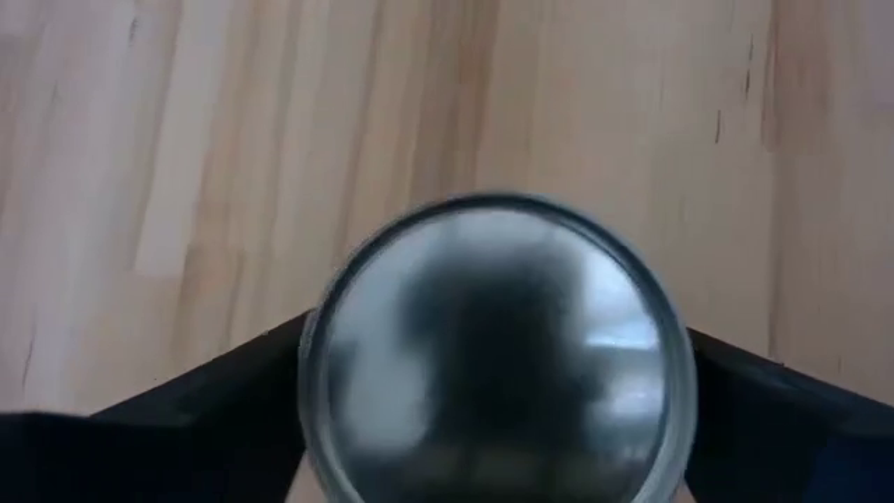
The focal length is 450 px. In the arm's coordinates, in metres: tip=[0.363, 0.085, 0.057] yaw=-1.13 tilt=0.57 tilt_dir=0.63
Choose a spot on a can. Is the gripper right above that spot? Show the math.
Can: pixel (497, 348)
Where the gripper would land: (491, 334)
Gap right in the picture ≈ 0.003 m
Gap up in the picture ≈ -0.004 m
Picture right, in the arm's axes = (cos(yaw), sin(yaw)) = (cos(-1.13), sin(-1.13)) = (0.427, -0.904)
Picture up, in the arm's axes = (-sin(yaw), cos(yaw)) = (0.904, 0.427)
Move = gap right × picture right + gap up × picture up = 0.003 × (0.427, -0.904) + (-0.004) × (0.904, 0.427) = (-0.002, -0.004) m
New position = tip + move = (0.363, 0.085) + (-0.002, -0.004) = (0.361, 0.081) m
Distance to move = √((-0.002)² + (-0.004)²) = 0.004 m
Lined up (within 0.02 m)? 0.004 < 0.02, so yes
